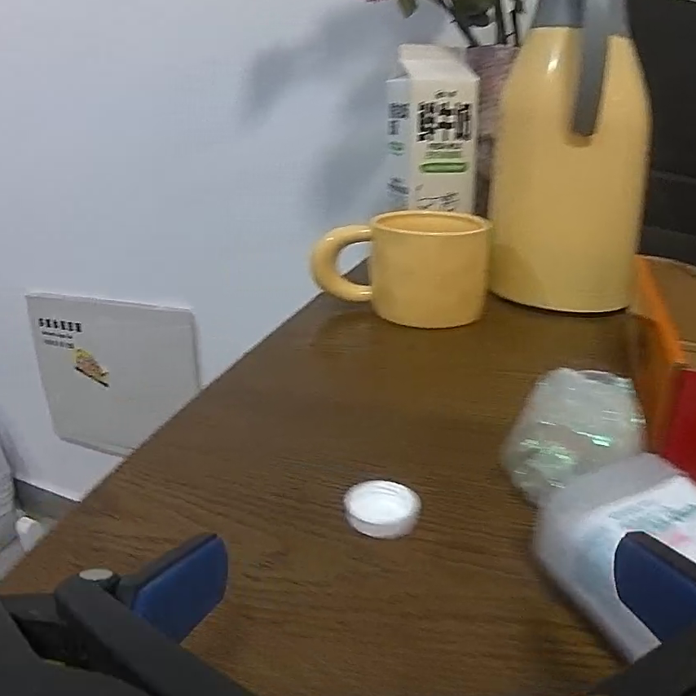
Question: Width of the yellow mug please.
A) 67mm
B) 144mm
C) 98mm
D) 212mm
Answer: B

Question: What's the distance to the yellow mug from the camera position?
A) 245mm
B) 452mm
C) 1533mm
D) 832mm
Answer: B

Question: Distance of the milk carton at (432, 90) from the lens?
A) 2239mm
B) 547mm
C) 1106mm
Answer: B

